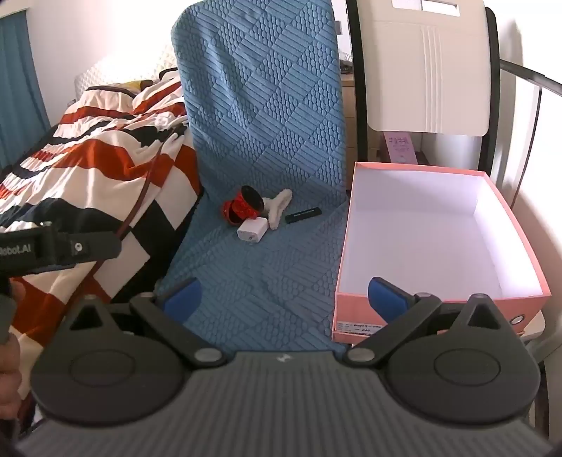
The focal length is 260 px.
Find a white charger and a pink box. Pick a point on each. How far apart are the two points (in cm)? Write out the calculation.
White charger: at (252, 229), depth ~ 54.2 cm
Pink box: at (438, 230), depth ~ 48.4 cm
Offset across the image ~ 39.6 cm
Depth offset = 54.2 - 48.4 = 5.8 cm
Distance = sqrt(offset across the image**2 + depth offset**2) = sqrt(39.6**2 + 5.8**2) = 40.0 cm
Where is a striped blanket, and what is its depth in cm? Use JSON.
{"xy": [88, 176], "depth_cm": 46.7}
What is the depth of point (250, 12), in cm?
40.8
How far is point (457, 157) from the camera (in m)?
0.900
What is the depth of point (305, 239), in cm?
53.3
